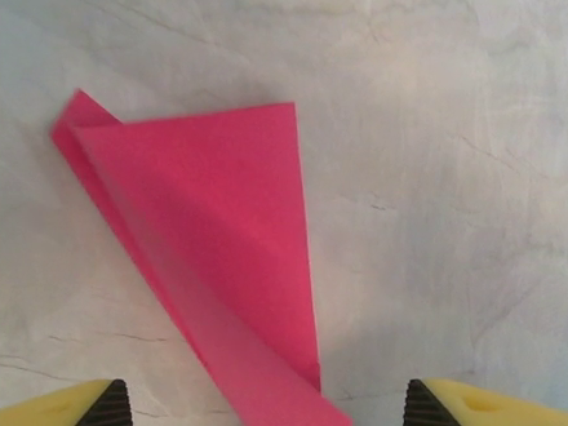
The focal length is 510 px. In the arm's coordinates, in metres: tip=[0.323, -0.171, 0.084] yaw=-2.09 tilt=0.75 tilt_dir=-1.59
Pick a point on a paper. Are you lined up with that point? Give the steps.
Paper: at (199, 195)
Spot straight below the gripper: (116, 315)
Error right in the picture ≈ 0.026 m
Error up in the picture ≈ 0.033 m
Picture right, in the arm's axes = (cos(yaw), sin(yaw)) = (cos(-2.09), sin(-2.09)) = (-0.496, -0.868)
Picture up, in the arm's axes = (-sin(yaw), cos(yaw)) = (0.868, -0.496)
Move = error right × picture right + error up × picture up = 0.026 × (-0.496, -0.868) + 0.033 × (0.868, -0.496) = (0.016, -0.039) m
New position = tip + move = (0.323, -0.171) + (0.016, -0.039) = (0.339, -0.210) m
Distance to move = √(0.016² + (-0.039)²) = 0.042 m
Lined up (within 0.02 m)? 0.042 ≥ 0.02, so no
